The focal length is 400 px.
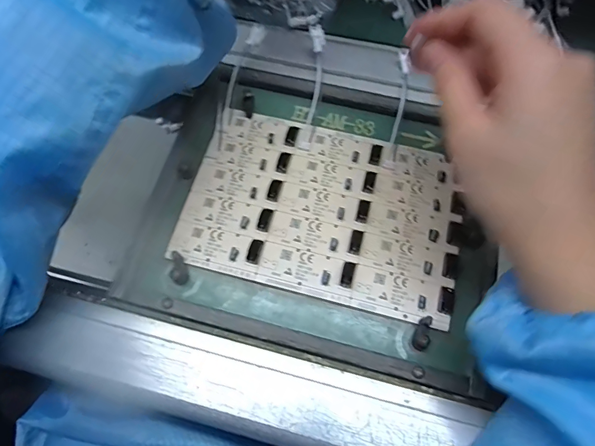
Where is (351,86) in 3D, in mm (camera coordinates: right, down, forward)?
(44, -111, 323)

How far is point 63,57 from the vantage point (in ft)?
0.58

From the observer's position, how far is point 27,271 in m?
0.21

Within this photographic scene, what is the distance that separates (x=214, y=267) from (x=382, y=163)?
144 mm

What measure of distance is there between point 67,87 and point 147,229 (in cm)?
11.9

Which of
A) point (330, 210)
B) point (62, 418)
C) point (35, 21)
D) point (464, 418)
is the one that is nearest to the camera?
point (35, 21)

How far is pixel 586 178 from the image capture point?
0.566 feet

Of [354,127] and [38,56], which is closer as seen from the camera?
[38,56]

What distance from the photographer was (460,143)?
0.18 m

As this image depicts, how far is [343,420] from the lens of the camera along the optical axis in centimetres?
22.9

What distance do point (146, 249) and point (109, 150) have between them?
20.0cm

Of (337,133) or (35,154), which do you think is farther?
(337,133)

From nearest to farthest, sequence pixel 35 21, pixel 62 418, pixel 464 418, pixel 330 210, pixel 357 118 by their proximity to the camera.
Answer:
pixel 35 21
pixel 464 418
pixel 330 210
pixel 357 118
pixel 62 418

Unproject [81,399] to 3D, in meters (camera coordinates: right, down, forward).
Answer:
(-0.216, 0.177, 0.398)

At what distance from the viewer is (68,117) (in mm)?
181

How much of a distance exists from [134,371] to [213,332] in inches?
2.01

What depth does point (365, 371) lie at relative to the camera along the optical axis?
24.7cm

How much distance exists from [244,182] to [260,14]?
159mm

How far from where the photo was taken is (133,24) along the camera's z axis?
201 millimetres

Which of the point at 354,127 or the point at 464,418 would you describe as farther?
the point at 354,127

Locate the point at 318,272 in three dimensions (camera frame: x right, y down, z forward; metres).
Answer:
(0.014, 0.034, 0.270)

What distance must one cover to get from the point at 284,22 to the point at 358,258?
8.52 inches

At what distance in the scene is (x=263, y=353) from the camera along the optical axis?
0.25 meters
